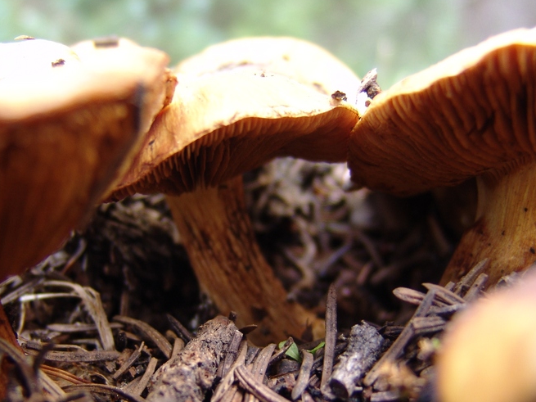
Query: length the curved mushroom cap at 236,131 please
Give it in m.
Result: ~0.043 metres
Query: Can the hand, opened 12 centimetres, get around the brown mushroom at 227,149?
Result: yes
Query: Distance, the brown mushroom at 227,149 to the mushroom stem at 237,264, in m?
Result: ~0.028 metres
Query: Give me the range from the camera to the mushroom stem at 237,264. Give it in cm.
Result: ~12.9 centimetres
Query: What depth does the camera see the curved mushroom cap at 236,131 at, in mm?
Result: ~101 millimetres
